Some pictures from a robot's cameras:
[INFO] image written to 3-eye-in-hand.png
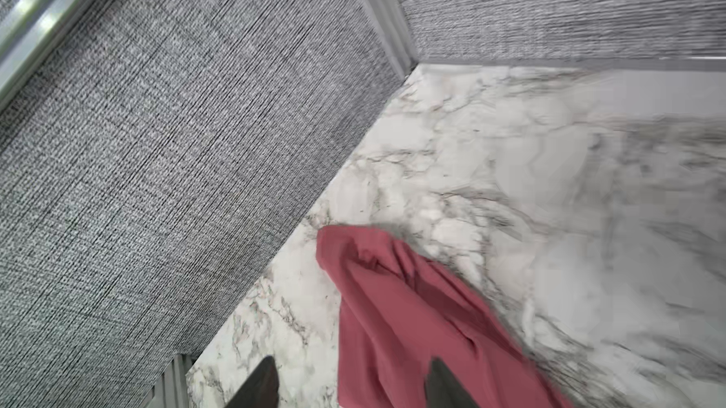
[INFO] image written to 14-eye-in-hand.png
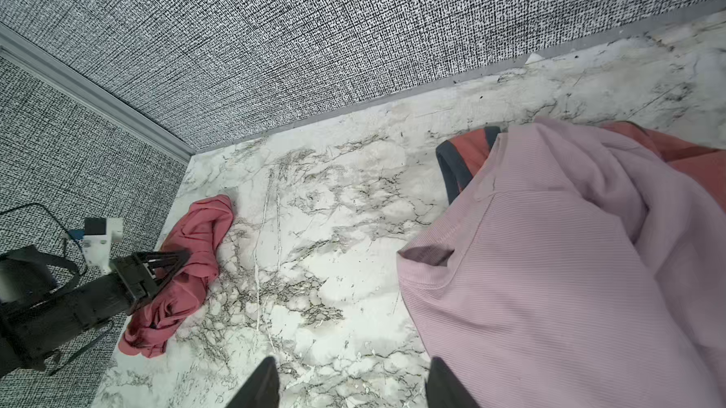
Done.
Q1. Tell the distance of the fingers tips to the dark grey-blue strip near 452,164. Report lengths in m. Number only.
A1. 0.286

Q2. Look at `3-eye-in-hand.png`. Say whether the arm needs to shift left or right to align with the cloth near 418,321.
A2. right

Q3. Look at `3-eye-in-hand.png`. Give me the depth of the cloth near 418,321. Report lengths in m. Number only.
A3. 0.265

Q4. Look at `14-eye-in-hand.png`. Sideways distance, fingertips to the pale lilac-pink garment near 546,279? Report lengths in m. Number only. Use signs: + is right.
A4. 0.137

